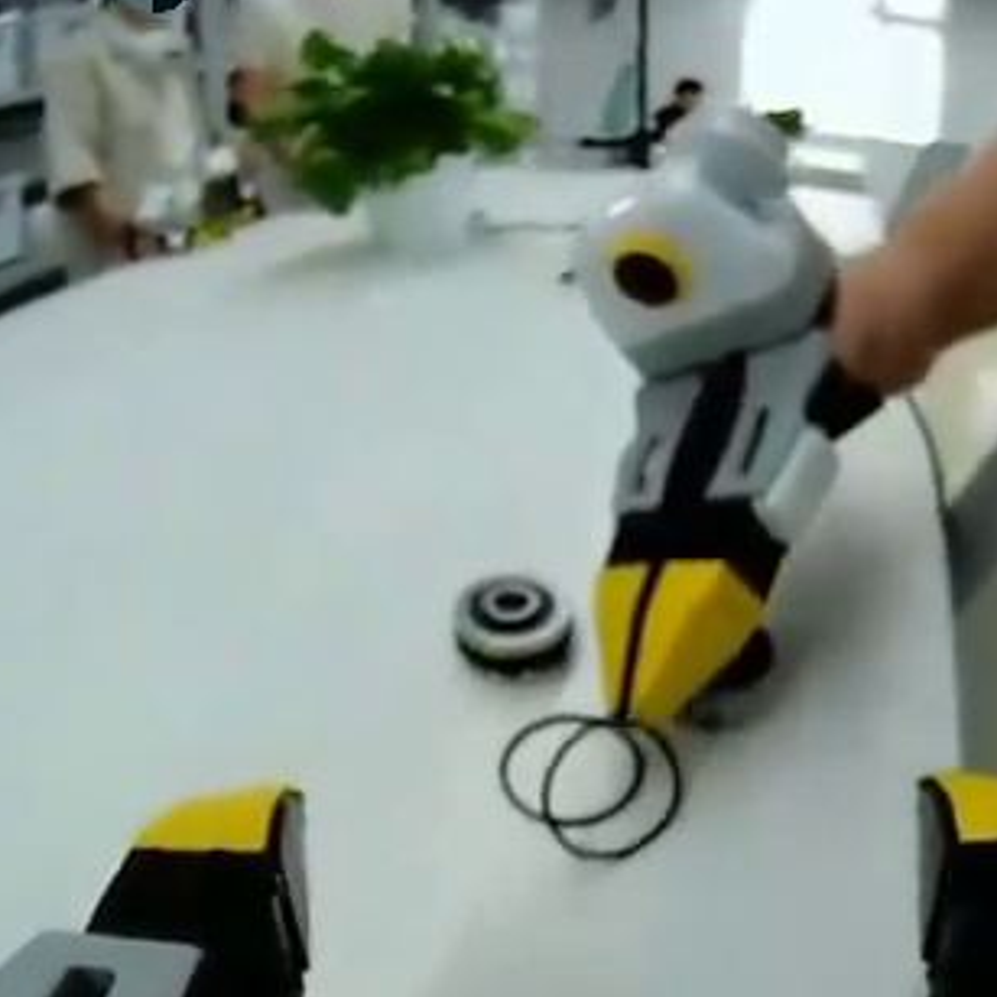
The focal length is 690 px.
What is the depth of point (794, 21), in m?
3.820
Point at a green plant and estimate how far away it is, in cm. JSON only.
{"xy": [368, 121], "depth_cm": 71.7}
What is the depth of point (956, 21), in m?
3.435
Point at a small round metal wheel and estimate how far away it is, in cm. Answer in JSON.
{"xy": [511, 631], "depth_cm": 23.0}
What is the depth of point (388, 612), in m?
0.261
